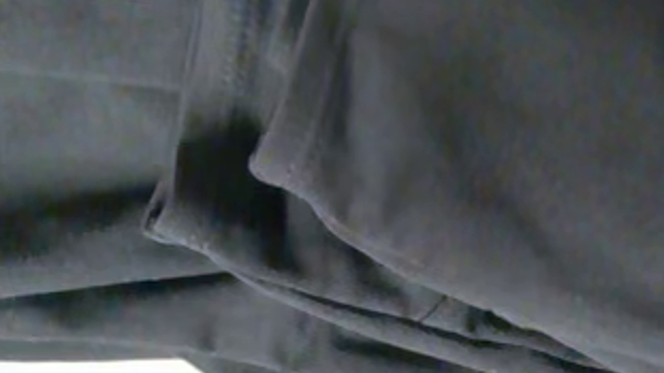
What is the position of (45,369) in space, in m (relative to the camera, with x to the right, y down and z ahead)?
(-0.086, 0.056, 0.217)

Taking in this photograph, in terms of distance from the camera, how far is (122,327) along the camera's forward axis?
0.191 m

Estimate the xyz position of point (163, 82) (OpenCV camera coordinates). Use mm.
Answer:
(-41, -25, 179)

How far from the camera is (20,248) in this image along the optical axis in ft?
0.612

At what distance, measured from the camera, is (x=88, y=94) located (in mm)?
185

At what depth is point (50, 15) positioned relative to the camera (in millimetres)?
178

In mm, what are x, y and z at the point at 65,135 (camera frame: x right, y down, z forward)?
(-67, -13, 188)

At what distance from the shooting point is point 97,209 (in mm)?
189

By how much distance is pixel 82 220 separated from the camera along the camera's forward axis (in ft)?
0.617

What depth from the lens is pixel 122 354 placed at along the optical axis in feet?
0.666

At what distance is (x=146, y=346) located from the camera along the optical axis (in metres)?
0.192

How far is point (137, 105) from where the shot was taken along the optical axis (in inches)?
7.24

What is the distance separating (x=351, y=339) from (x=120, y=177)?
0.074 metres
